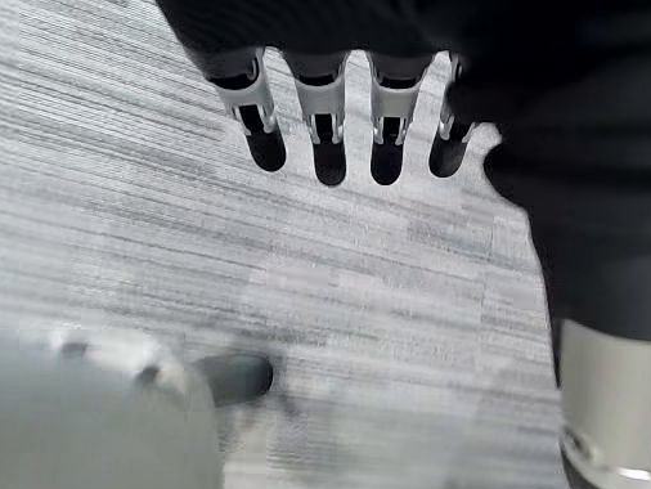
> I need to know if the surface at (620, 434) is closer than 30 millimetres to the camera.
No
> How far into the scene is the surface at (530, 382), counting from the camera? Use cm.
Around 61.8 centimetres
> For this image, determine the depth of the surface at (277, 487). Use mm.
Around 532 millimetres
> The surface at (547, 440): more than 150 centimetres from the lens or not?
No
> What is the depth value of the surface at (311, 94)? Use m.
Around 0.147 metres
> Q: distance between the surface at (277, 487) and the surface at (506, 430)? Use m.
Around 0.350 metres
